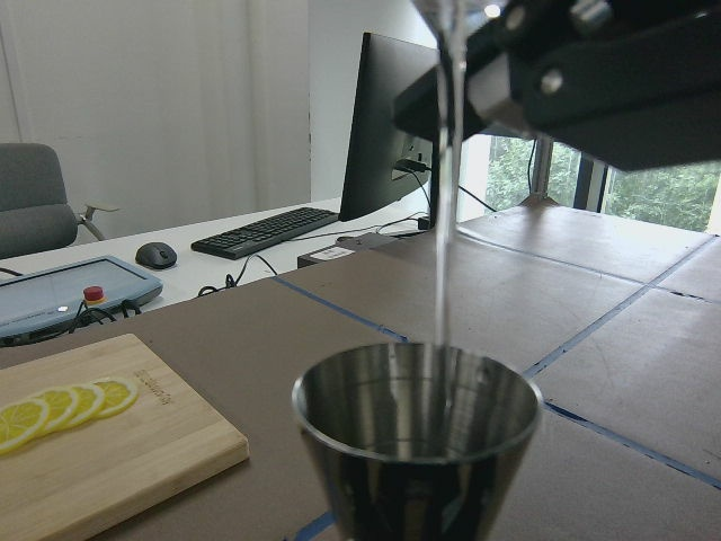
**Question:** So how far away from us is the jigger at (417, 433) in this picture?
A: 10.6 cm
B: 20.1 cm
C: 38.3 cm
**Answer:** B

**Question:** Tell me if pixel (567, 37) is nearer to the camera than 7 cm.
A: No
B: Yes
**Answer:** A

**Question:** Distance between the jigger at (417, 433) and pixel (382, 173) please
A: 16.7 cm
B: 86.6 cm
C: 50.1 cm
D: 28.9 cm
**Answer:** B

**Question:** If you measured from the camera, would pixel (530, 206) or pixel (550, 46) be closer?
A: pixel (530, 206)
B: pixel (550, 46)
**Answer:** B

**Question:** What distance is pixel (382, 173) from the camera at?
A: 102.7 cm
B: 180.3 cm
**Answer:** A

**Question:** Tell me the distance from the viewpoint to pixel (256, 364).
A: 54.1 cm
B: 25.9 cm
**Answer:** A

